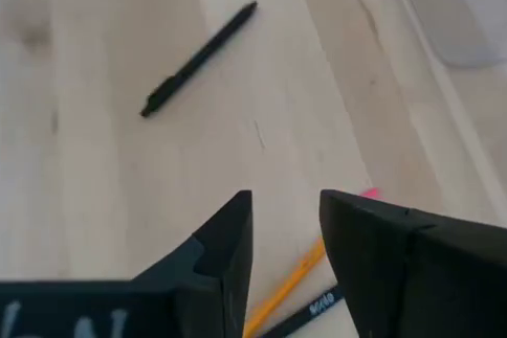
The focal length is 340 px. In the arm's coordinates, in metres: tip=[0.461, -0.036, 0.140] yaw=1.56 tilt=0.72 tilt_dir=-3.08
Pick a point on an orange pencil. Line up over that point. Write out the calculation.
Orange pencil: pixel (290, 279)
Spot straight below the gripper: (284, 243)
Error right in the image: about 0.003 m
Error up in the image: about -0.025 m
Image right, in the arm's axes = (cos(yaw), sin(yaw)) = (cos(1.56), sin(1.56)) = (0.011, 1.000)
Image up, in the arm's axes = (-sin(yaw), cos(yaw)) = (-1.000, 0.011)
Move = error right * image right + error up * image up = 0.003 * (0.011, 1.000) + (-0.025) * (-1.000, 0.011) = (0.025, 0.003) m
New position = tip + move = (0.461, -0.036) + (0.025, 0.003) = (0.486, -0.033) m
Distance to move = sqrt(0.025^2 + 0.003^2) = 0.025 m
Lined up before moving (within 0.02 m)? 0.025 >= 0.02, so no
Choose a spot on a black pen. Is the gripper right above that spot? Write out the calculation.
Black pen: pixel (306, 311)
Spot straight below the gripper: (284, 243)
Error right in the image: about 0.013 m
Error up in the image: about -0.045 m
Image right, in the arm's axes = (cos(yaw), sin(yaw)) = (cos(1.56), sin(1.56)) = (0.011, 1.000)
Image up, in the arm's axes = (-sin(yaw), cos(yaw)) = (-1.000, 0.011)
Move = error right * image right + error up * image up = 0.013 * (0.011, 1.000) + (-0.045) * (-1.000, 0.011) = (0.045, 0.013) m
New position = tip + move = (0.461, -0.036) + (0.045, 0.013) = (0.506, -0.023) m
Distance to move = sqrt(0.045^2 + 0.013^2) = 0.047 m
Lined up (within 0.02 m)? 0.047 >= 0.02, so no
